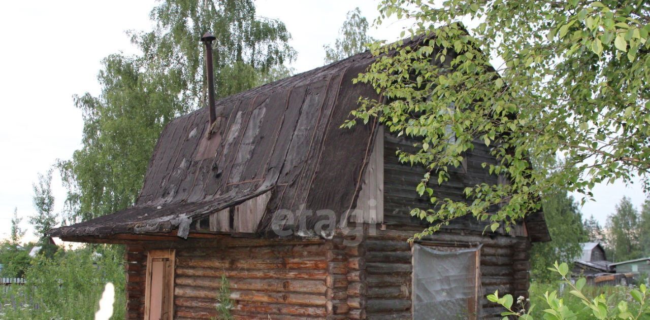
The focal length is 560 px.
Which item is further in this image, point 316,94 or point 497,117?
point 316,94

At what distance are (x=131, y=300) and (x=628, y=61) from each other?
11.0 m

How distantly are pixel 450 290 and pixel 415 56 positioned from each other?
4.38 metres

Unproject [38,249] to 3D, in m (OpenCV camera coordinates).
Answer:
(-23.40, 7.34, 45.84)

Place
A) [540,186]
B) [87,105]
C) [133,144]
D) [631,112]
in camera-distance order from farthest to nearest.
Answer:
[87,105]
[133,144]
[540,186]
[631,112]

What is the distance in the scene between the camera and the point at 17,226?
42219 millimetres

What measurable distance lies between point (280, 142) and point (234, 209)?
6.33 feet

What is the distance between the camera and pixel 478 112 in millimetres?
8062

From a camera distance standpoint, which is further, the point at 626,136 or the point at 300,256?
the point at 300,256

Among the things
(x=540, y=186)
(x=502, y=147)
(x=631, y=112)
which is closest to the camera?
(x=631, y=112)

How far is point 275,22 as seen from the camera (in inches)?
982

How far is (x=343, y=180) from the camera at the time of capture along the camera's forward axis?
8.50 meters

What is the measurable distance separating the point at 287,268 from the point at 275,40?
1716 cm

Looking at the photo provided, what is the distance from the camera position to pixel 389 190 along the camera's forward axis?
9.24 metres

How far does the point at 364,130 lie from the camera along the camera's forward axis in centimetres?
886

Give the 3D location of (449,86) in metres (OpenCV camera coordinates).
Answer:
(1.80, -1.06, 8.14)

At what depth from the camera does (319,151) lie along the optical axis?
898 cm

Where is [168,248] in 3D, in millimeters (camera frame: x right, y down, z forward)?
(-3284, 1852, 11773)

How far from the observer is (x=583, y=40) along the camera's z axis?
500cm

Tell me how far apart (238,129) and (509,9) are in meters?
5.97

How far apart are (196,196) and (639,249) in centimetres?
7117

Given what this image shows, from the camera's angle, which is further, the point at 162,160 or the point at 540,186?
the point at 162,160

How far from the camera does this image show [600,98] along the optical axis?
305 inches
